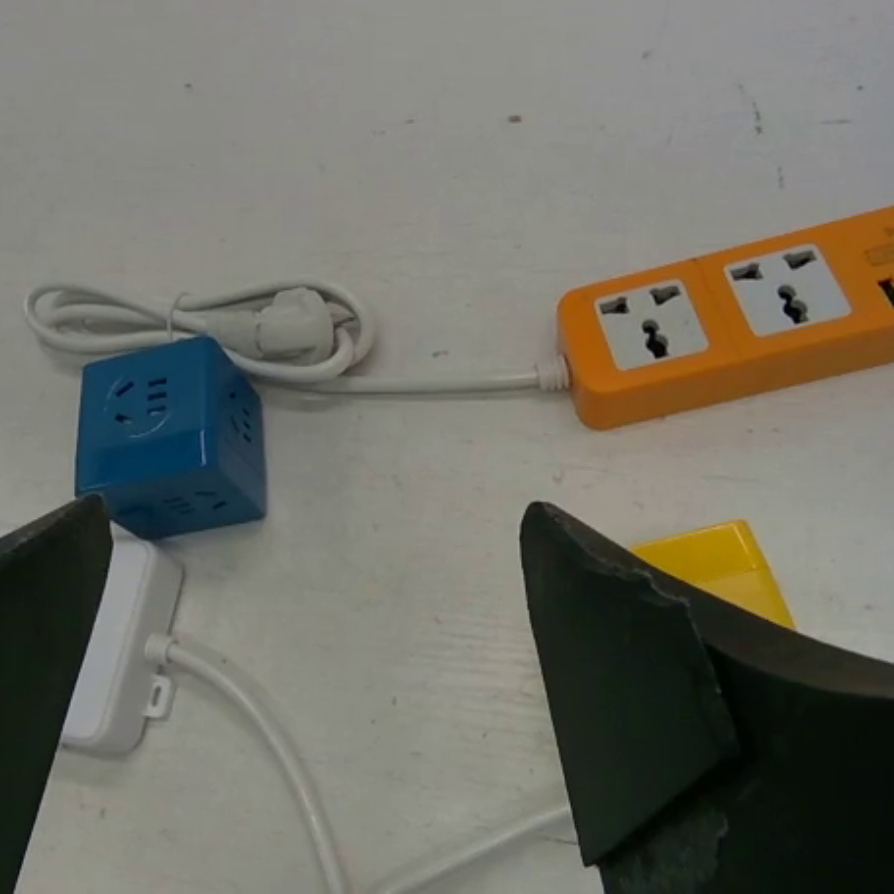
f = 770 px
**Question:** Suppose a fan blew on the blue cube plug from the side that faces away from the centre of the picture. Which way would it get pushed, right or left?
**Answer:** right

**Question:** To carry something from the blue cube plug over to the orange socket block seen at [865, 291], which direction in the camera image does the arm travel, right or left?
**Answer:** right

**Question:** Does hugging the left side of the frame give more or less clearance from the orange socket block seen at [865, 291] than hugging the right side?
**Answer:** more

